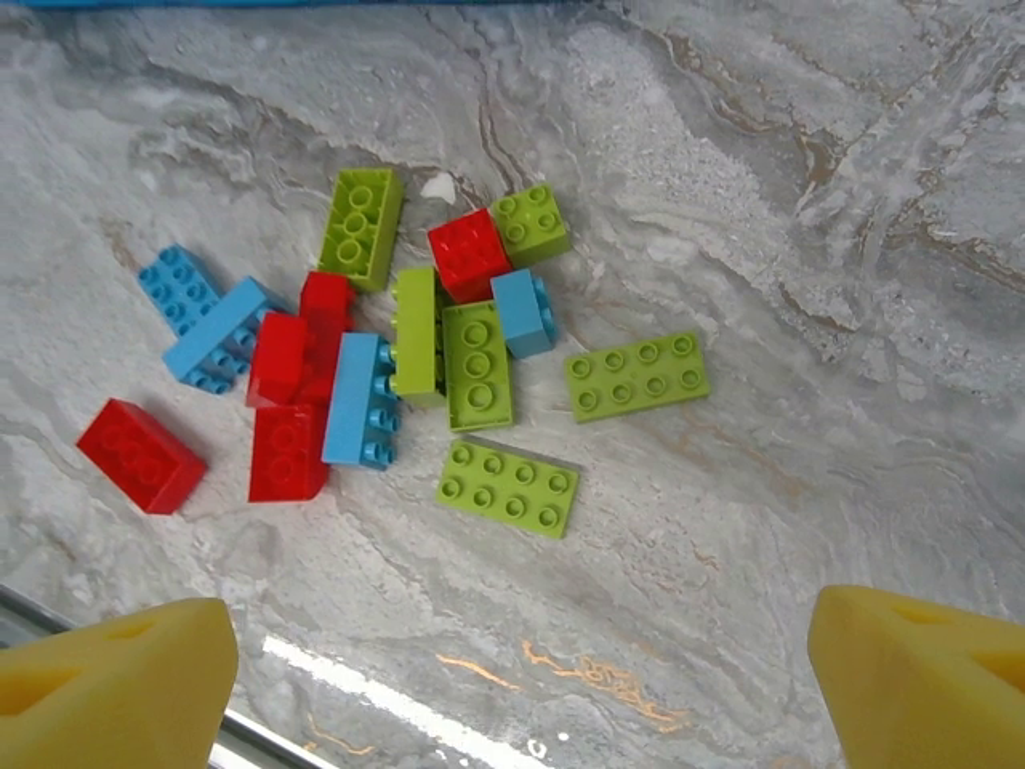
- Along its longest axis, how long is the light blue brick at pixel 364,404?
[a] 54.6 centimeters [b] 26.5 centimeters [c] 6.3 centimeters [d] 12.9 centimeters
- c
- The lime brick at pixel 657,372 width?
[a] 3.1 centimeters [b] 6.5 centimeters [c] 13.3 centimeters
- a
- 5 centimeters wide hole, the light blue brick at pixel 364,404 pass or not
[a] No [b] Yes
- b
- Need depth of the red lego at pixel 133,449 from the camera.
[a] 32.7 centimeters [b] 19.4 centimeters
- a
